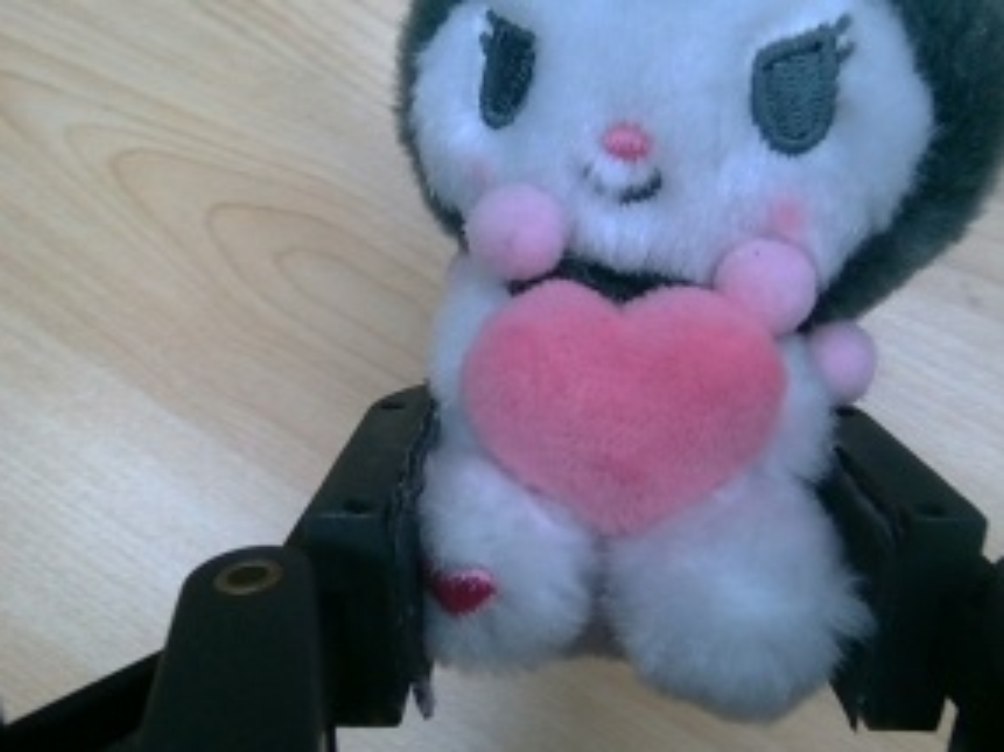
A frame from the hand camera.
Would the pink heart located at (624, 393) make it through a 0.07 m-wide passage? yes
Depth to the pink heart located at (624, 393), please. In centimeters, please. Its depth is about 8 cm.
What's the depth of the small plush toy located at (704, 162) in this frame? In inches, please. Somewhere near 3 in.
